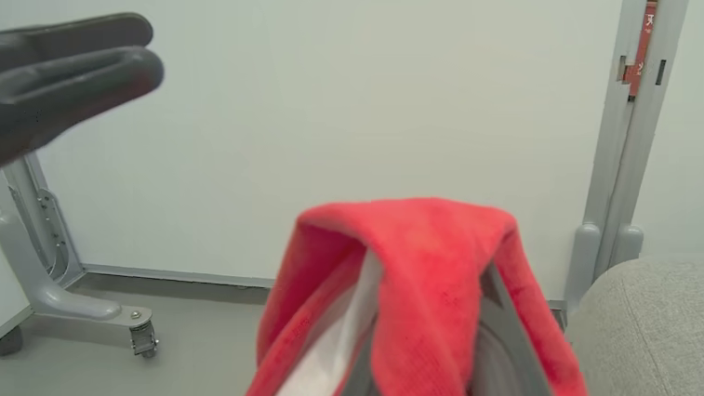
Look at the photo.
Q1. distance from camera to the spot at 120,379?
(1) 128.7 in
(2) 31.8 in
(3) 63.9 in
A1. (2)

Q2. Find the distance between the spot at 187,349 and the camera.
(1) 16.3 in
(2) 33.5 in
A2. (2)

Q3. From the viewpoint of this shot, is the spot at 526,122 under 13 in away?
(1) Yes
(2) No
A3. (2)

